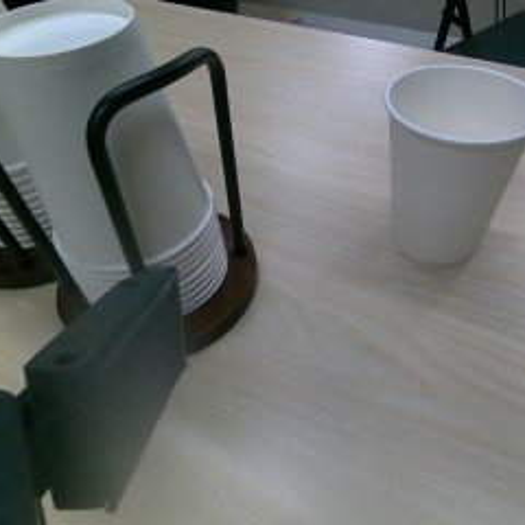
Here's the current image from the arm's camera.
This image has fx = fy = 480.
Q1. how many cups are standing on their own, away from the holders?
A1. just one

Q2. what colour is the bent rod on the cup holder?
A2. black

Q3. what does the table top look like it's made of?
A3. It looks like light wood or a wood-effect laminate.

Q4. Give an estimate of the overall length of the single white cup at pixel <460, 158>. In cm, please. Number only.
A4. 10.2

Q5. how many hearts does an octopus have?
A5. three

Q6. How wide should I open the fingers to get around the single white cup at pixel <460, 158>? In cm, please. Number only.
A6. 6.1

